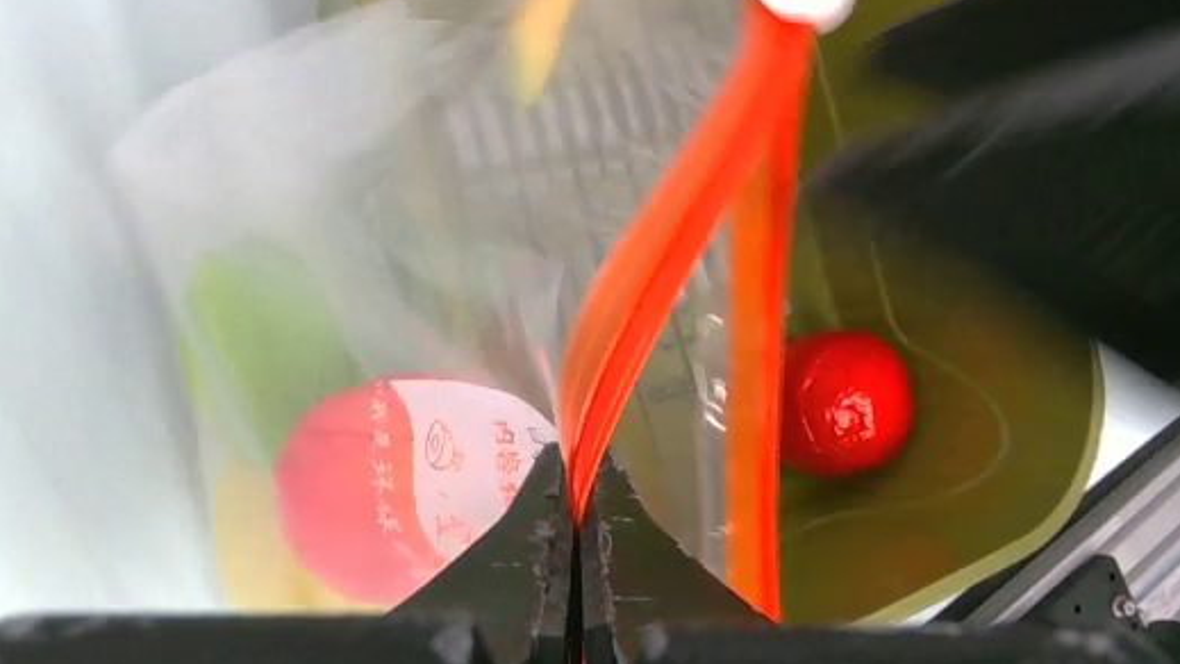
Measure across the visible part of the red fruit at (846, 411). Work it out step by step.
Actual span ≈ 7.1 cm
Edge pixels: (846, 333), (846, 474)
Apparent span = 474 - 333 = 141 px
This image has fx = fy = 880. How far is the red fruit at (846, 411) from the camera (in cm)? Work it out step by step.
Distance from the camera = focal length · actual span / apparent span = 880 · 7.1 / 141 = 44.3 cm
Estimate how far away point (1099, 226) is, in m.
0.15
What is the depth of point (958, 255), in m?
0.17
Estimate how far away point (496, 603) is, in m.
0.08
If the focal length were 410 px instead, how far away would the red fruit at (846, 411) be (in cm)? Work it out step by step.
Distance from the camera = focal length · actual span / apparent span = 410 · 7.1 / 141 = 20.6 cm
